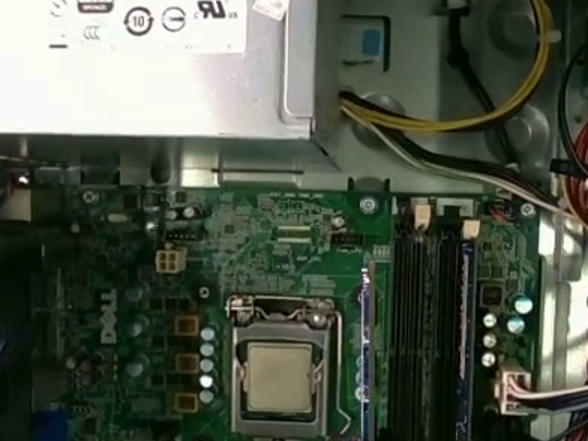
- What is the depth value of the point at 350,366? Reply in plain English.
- The point at 350,366 has a depth from the camera of 27.7 cm.
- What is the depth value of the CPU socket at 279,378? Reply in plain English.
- The CPU socket at 279,378 has a depth from the camera of 27.5 cm.
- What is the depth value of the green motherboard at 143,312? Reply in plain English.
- The green motherboard at 143,312 has a depth from the camera of 28.8 cm.
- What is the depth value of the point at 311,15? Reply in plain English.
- The point at 311,15 has a depth from the camera of 13.5 cm.
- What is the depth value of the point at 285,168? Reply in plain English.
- The point at 285,168 has a depth from the camera of 28.0 cm.
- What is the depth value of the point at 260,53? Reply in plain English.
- The point at 260,53 has a depth from the camera of 13.6 cm.
